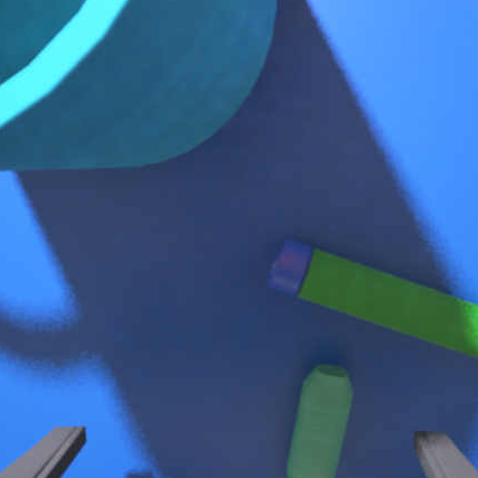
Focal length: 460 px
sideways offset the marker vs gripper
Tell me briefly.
0.04 m to the right, more or less.

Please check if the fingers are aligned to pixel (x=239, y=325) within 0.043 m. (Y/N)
Y

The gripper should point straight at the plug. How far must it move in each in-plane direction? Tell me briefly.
Adjust 0.02 m to the right and 0.00 m down.

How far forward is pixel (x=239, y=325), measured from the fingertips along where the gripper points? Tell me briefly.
0.02 m along the approach axis.

